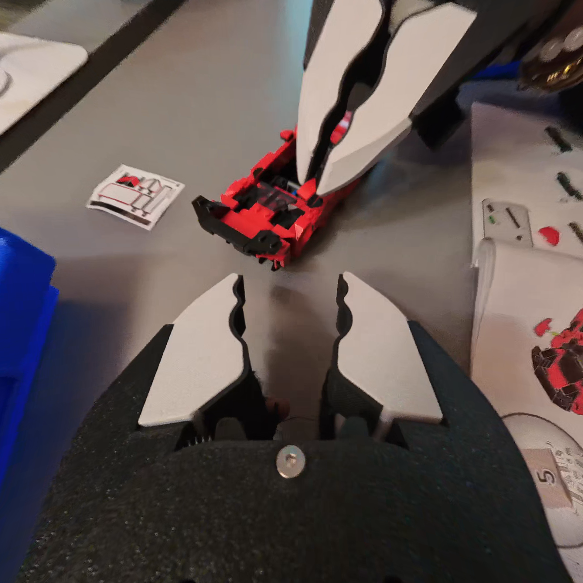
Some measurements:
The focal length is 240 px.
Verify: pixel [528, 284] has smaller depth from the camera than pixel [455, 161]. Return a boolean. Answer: true
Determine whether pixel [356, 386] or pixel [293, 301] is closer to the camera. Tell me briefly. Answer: Pixel [356, 386].
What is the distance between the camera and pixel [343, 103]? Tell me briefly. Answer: Depth: 13 centimetres.
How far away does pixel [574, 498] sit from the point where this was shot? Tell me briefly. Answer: 12 centimetres.
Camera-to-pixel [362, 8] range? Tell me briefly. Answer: Estimated at 11 centimetres.
